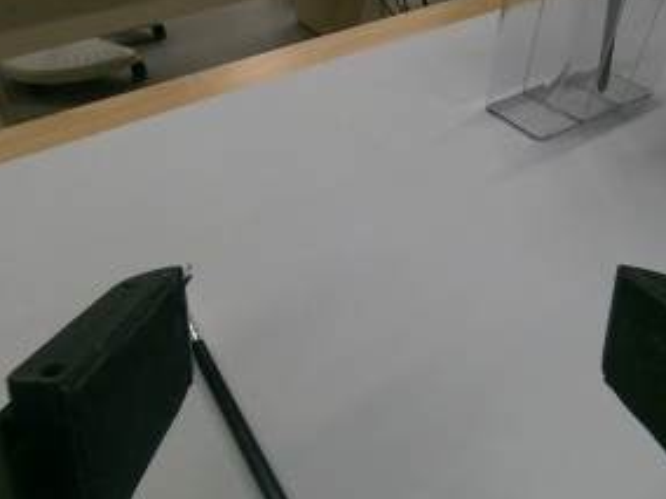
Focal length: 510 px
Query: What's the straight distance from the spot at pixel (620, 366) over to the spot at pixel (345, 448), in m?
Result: I'd say 0.133 m.
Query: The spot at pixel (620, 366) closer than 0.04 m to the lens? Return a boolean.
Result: False
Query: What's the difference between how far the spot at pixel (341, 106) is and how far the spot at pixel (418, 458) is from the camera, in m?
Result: 0.200 m farther.
